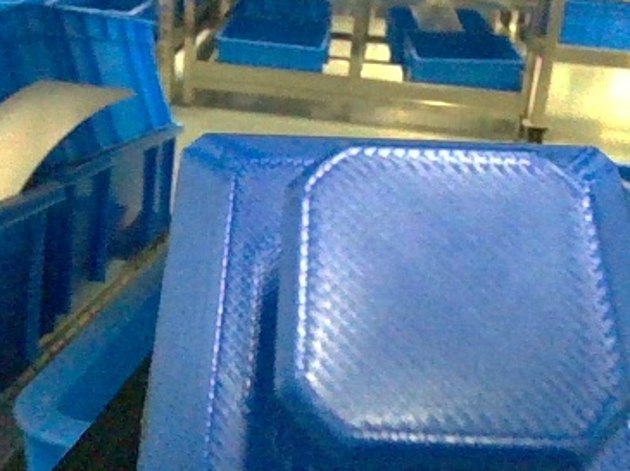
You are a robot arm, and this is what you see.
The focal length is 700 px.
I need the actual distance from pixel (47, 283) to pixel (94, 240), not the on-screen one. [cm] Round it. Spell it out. thirteen centimetres
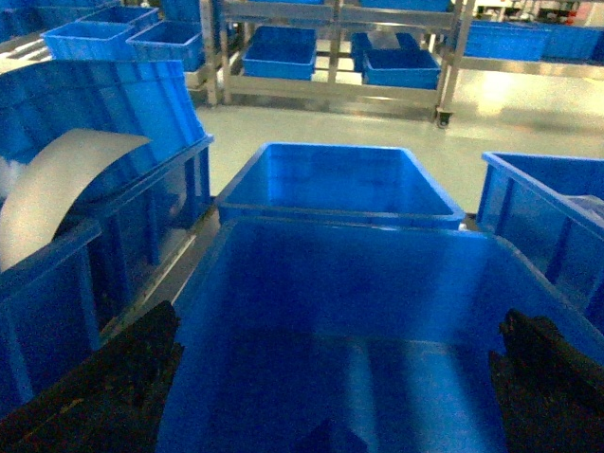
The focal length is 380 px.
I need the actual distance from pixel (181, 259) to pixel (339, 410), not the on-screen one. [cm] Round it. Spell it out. forty centimetres
